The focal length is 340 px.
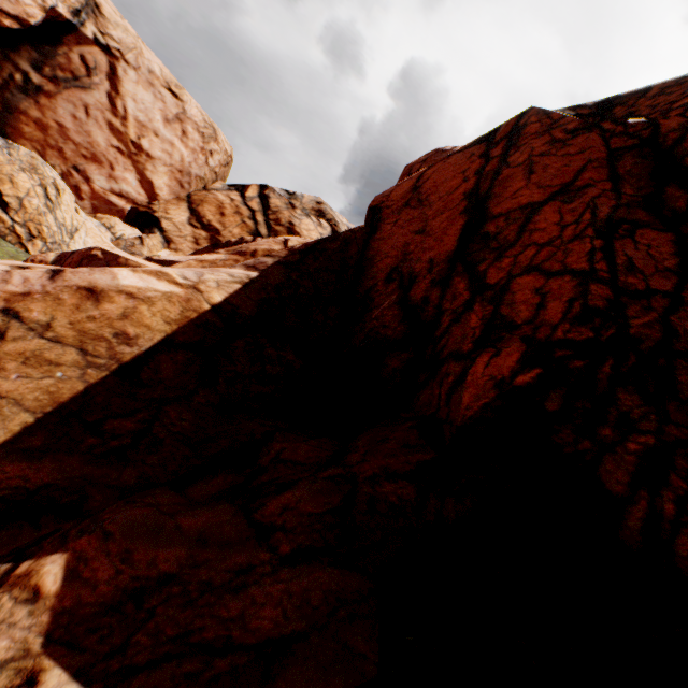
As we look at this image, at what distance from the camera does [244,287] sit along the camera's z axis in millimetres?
9625

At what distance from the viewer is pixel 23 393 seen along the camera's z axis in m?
6.14

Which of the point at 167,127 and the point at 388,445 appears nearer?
the point at 388,445

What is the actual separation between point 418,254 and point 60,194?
74.1ft

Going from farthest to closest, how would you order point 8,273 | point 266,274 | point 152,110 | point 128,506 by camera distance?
1. point 152,110
2. point 266,274
3. point 8,273
4. point 128,506

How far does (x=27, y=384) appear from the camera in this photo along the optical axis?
245 inches

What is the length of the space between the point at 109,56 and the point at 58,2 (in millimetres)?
3769

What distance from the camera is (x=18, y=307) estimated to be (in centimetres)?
663

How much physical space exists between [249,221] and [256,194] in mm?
4724

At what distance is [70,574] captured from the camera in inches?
159

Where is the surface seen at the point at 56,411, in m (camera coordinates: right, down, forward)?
(-5.36, 1.25, 6.41)

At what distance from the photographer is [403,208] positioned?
40.4 feet

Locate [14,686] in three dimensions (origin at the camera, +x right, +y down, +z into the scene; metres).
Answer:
(-3.09, 3.22, 3.23)

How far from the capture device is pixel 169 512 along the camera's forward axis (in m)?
4.92

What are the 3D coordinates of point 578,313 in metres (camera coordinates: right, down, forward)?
(4.21, -0.55, 6.16)

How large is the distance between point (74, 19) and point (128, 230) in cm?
1513

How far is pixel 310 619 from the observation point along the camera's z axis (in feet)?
13.0

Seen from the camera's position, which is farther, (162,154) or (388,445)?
(162,154)

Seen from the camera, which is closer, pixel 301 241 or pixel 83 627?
pixel 83 627

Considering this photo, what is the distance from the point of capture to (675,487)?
16.5 ft

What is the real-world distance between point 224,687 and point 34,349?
641 centimetres

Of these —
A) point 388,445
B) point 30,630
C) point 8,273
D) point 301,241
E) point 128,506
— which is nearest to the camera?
point 30,630

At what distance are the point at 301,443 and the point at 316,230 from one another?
1319 inches
